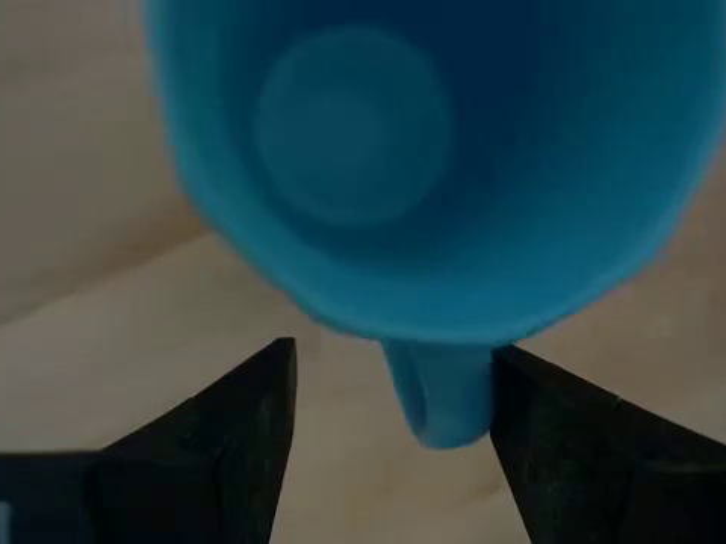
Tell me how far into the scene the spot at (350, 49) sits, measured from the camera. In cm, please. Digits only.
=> 16.1
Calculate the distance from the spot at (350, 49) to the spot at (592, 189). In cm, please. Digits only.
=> 9.3
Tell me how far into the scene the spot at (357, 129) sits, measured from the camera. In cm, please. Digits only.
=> 16.6
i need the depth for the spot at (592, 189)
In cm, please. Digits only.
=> 11.1
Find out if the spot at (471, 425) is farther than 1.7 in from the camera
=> yes
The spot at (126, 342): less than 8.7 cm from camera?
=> no
